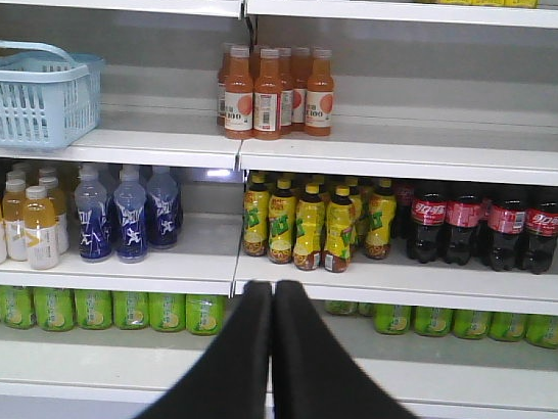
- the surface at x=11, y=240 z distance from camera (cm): 114.7
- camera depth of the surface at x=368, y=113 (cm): 133.7
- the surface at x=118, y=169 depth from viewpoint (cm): 119.4
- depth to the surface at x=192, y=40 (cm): 127.9
